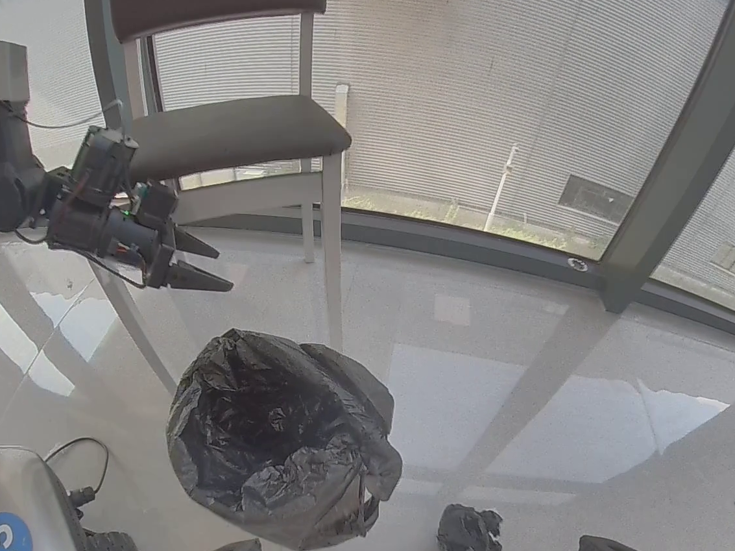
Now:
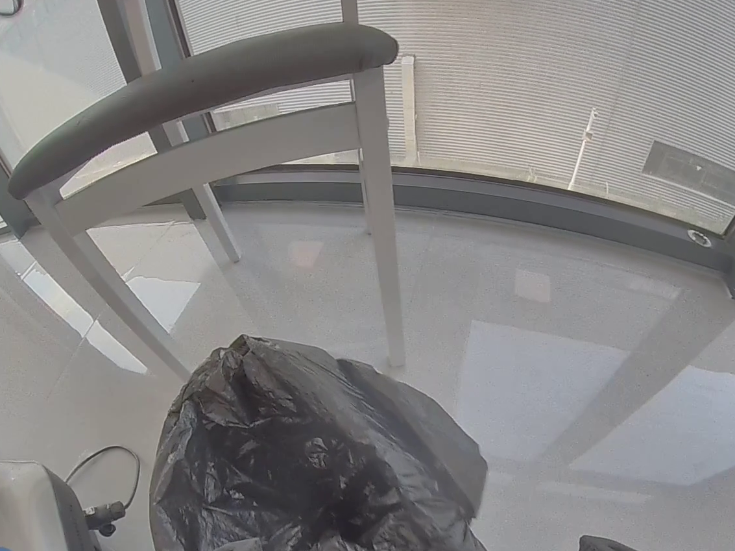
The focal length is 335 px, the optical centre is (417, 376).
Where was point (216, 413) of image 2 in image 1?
[214, 381]
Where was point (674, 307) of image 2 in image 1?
[556, 321]
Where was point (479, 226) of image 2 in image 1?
[398, 258]
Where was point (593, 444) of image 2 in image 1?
[486, 421]
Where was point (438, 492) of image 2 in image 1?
[367, 414]
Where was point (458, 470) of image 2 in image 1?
[378, 402]
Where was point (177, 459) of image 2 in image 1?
[191, 408]
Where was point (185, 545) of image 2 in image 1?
[196, 469]
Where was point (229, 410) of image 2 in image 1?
[224, 379]
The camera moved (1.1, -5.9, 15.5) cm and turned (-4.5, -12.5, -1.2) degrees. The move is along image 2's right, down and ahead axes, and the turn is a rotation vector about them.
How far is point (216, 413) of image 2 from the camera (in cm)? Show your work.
In image 1: (214, 381)
Lens distortion: too large to triangulate
Depth ≈ 25.4 cm
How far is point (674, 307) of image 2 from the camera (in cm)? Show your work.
In image 1: (556, 321)
Lens distortion: too large to triangulate
Depth ≈ 60.9 cm
